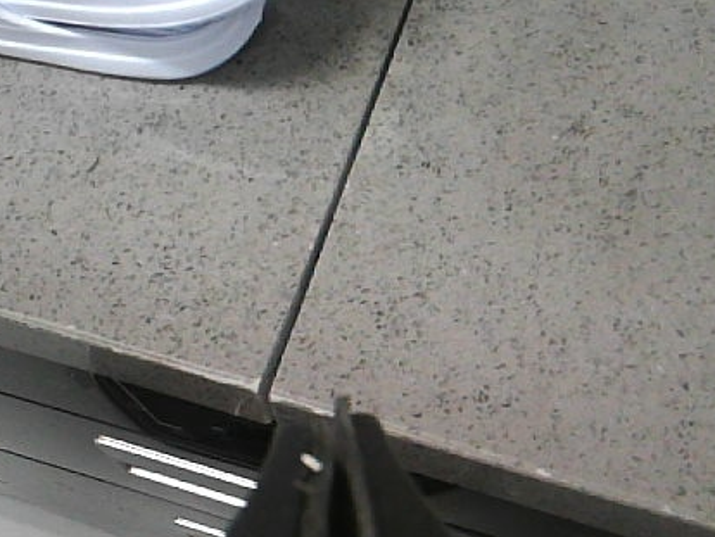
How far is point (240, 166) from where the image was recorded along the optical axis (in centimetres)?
34.6

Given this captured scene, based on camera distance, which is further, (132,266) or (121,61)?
(121,61)

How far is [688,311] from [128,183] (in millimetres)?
219

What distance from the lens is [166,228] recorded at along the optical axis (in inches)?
13.11

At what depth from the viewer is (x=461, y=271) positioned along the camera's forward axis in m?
0.321

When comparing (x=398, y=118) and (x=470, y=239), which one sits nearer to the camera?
(x=470, y=239)

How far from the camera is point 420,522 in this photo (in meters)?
0.086

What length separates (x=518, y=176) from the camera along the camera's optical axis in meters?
0.341

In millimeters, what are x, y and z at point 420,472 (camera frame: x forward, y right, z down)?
(311, 23, 74)

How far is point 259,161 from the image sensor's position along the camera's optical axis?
348 millimetres

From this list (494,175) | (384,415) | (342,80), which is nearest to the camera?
(384,415)

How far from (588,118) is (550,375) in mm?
115

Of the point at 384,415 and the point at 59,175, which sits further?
the point at 59,175

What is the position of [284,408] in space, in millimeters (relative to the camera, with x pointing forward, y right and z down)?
(303, -26, 50)

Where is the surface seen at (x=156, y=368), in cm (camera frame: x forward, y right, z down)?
(30.9, -7.4, 3.7)

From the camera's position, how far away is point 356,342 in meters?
0.308

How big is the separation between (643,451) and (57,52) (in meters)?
0.282

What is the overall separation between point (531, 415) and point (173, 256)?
5.70 inches

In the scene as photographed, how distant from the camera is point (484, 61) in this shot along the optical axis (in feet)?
1.214

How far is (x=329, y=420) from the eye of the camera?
29.9 cm

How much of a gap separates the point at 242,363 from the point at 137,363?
41mm

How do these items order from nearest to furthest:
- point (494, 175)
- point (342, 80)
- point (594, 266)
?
point (594, 266)
point (494, 175)
point (342, 80)

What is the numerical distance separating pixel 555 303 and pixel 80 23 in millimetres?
218
